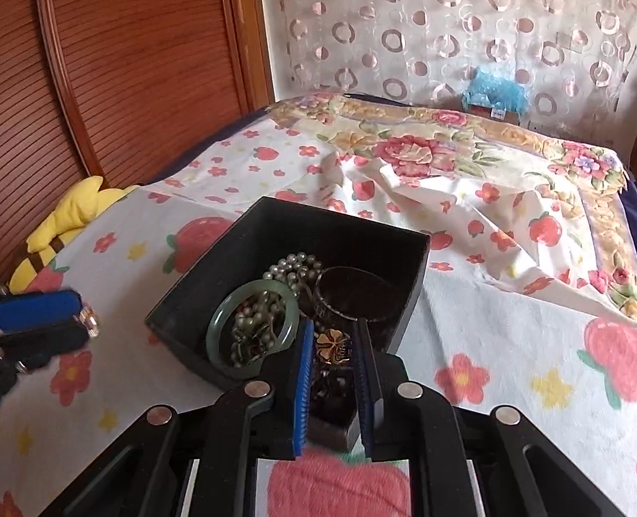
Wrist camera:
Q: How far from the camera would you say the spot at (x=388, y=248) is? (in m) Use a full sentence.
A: The camera sees the spot at (x=388, y=248) at a depth of 0.197 meters.
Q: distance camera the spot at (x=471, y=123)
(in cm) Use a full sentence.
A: Measured from the camera, the spot at (x=471, y=123) is 100.8 centimeters away.
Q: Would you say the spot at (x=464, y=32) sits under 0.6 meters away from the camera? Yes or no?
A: No
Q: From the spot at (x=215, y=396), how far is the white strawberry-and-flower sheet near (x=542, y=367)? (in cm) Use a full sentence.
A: The segment joining the spot at (x=215, y=396) and the white strawberry-and-flower sheet near (x=542, y=367) has a length of 21.3 centimeters.
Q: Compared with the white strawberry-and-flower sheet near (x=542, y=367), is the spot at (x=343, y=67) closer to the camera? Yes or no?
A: No
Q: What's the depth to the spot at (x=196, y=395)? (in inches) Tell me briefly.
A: The spot at (x=196, y=395) sits 7.2 inches from the camera.
